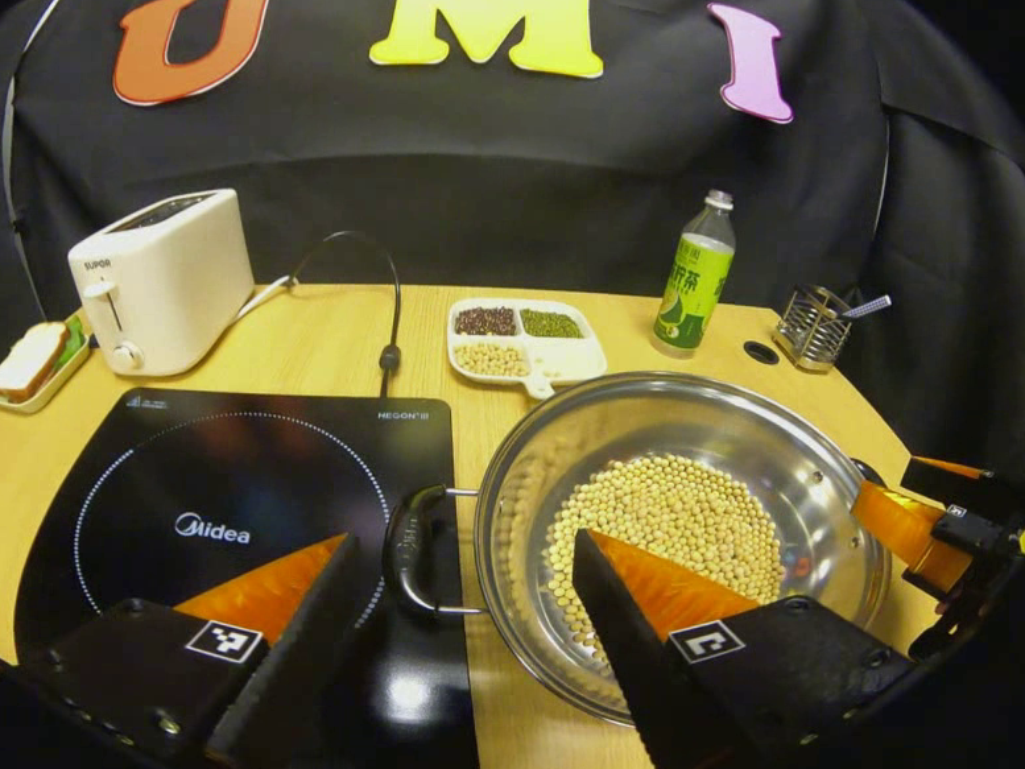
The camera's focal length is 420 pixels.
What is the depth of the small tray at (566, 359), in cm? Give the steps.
Physical span ≈ 15.3 cm
Edges: (447, 348), (602, 348)
Span in the image = 602 - 447 = 155 px
Depth = focal length × physical span / span in the image = 420 × 15.3 / 155 = 41.5 cm
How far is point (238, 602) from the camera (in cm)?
8.6
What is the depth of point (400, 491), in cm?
21.8
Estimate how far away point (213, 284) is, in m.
0.375
